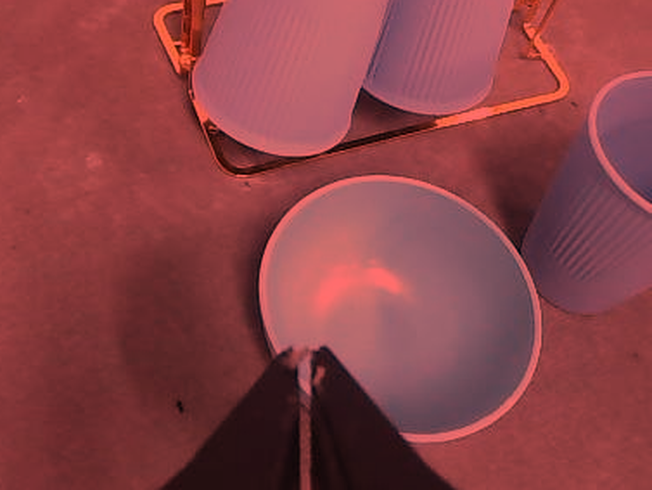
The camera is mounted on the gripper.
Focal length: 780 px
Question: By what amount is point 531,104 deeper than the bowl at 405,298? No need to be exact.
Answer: Approximately 10 cm

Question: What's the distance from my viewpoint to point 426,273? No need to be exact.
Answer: Approximately 38 cm

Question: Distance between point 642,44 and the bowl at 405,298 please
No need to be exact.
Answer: Approximately 28 cm

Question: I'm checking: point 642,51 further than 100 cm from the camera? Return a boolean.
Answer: False

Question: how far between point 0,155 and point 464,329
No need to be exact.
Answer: Approximately 25 cm

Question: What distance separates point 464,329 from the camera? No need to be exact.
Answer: Approximately 36 cm

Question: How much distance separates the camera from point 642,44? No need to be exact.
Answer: Approximately 53 cm

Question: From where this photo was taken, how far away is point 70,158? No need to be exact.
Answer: Approximately 40 cm

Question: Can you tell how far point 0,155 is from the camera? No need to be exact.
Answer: Approximately 39 cm

